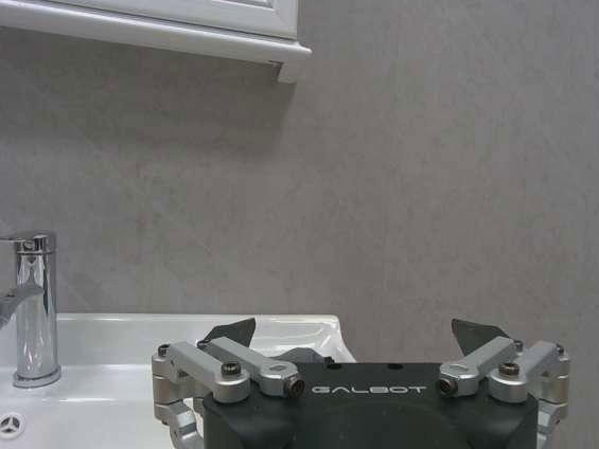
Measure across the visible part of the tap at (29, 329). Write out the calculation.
Physical size ≈ 19.2 cm
Opposite edges: (26, 232), (31, 387)
Size in pixels = sqrt((31 - 26)^2 + (387 - 232)^2) = 155 px
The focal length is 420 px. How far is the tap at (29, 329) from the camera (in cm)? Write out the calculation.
Depth = focal length * physical size / size in pixels = 420 * 19.2 / 155 = 52.0 cm
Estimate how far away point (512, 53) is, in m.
0.73
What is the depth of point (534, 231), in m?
0.77
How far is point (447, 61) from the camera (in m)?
0.70
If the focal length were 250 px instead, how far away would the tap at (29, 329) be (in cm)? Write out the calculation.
Depth = focal length * physical size / size in pixels = 250 * 19.2 / 155 = 31.0 cm
